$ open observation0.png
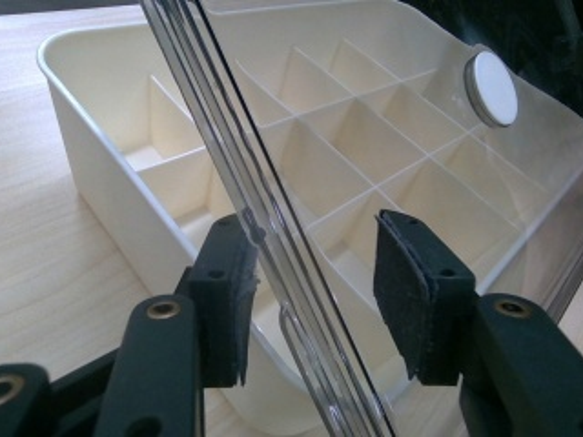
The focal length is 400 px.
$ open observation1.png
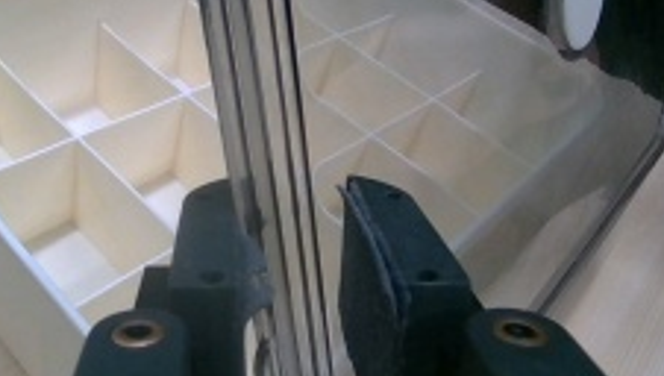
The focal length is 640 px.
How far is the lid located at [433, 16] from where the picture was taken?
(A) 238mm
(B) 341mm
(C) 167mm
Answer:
(C) 167mm
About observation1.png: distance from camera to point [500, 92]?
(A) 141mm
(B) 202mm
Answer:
(B) 202mm
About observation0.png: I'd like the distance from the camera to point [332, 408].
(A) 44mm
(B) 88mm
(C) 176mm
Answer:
(B) 88mm
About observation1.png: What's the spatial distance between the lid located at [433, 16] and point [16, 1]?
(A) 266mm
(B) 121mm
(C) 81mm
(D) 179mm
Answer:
(D) 179mm
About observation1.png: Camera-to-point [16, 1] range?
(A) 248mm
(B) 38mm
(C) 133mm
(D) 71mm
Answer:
(A) 248mm
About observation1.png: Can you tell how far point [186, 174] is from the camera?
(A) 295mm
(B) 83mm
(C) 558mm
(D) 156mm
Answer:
(A) 295mm
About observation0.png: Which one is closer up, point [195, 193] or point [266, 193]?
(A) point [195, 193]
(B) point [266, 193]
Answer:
(B) point [266, 193]
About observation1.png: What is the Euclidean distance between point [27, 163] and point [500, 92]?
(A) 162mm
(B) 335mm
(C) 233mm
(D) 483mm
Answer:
(A) 162mm
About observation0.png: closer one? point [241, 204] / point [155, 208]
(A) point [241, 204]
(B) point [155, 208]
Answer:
(A) point [241, 204]
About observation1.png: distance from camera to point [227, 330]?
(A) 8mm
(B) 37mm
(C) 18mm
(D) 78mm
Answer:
(D) 78mm
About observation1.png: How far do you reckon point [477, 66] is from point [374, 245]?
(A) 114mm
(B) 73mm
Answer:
(A) 114mm
